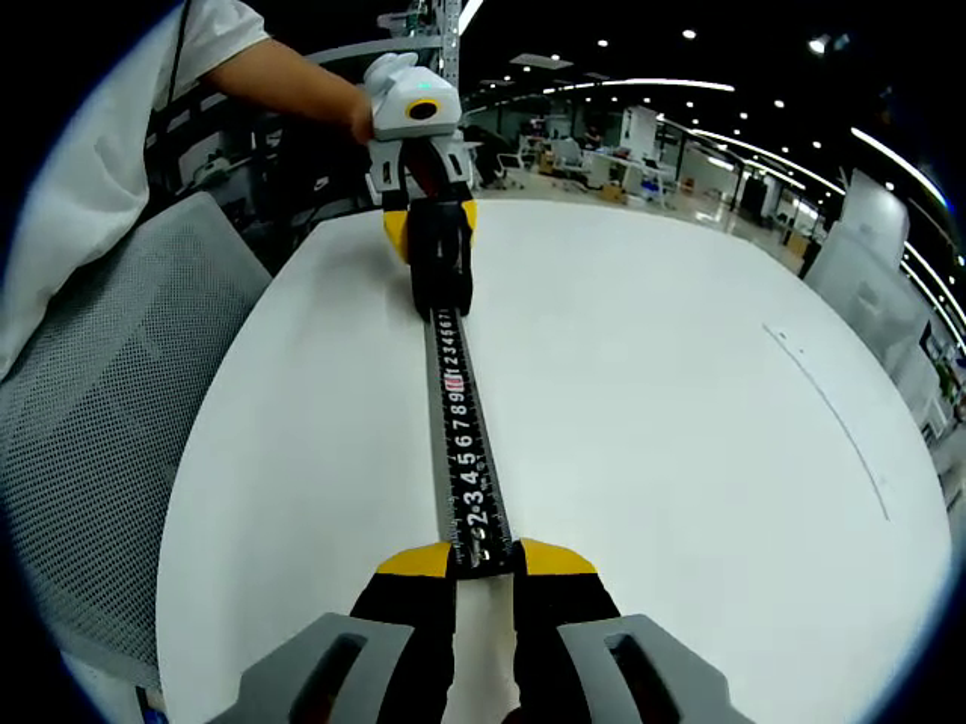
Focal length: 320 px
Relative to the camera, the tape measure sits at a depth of 11.0 cm.
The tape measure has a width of 2.7 cm.
